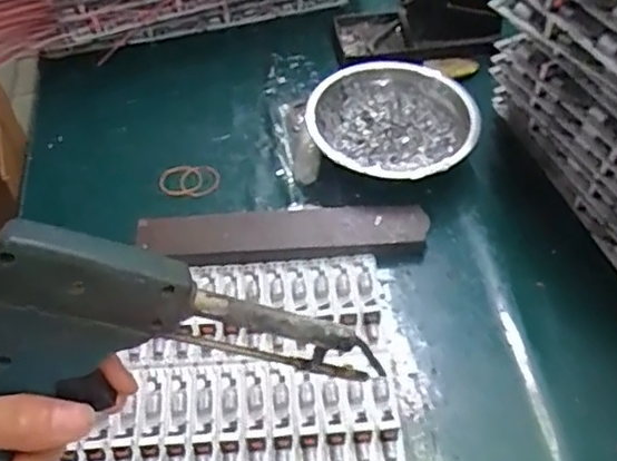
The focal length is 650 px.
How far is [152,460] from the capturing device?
36.6 cm

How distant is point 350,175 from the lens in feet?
1.602

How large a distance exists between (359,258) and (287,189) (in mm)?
86

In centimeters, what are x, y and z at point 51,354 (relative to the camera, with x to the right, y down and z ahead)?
(-11.0, 5.3, 27.9)

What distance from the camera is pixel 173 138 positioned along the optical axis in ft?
1.814

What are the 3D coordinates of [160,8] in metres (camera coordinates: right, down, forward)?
(-0.135, -0.203, 0.594)

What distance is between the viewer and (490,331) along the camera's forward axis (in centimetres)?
41.3

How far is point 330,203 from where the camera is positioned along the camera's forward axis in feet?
1.594

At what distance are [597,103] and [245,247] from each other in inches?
9.75

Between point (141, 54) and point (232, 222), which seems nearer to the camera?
point (232, 222)

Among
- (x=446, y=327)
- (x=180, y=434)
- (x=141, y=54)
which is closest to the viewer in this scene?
(x=180, y=434)

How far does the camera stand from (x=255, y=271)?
452 mm

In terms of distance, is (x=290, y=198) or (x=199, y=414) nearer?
(x=199, y=414)

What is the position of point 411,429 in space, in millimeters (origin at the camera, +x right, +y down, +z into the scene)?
(60, 115, 381)

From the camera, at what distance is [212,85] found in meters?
0.587

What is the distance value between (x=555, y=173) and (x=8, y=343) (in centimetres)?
39.0

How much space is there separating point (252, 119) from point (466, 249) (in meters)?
0.216

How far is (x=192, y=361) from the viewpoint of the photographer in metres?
0.410

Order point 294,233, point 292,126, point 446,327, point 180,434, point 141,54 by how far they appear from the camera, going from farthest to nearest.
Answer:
point 141,54, point 292,126, point 294,233, point 446,327, point 180,434

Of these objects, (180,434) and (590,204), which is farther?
(590,204)

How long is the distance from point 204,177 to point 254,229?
7.5 cm

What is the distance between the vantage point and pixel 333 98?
52.7 cm

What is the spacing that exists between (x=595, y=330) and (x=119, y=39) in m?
0.474
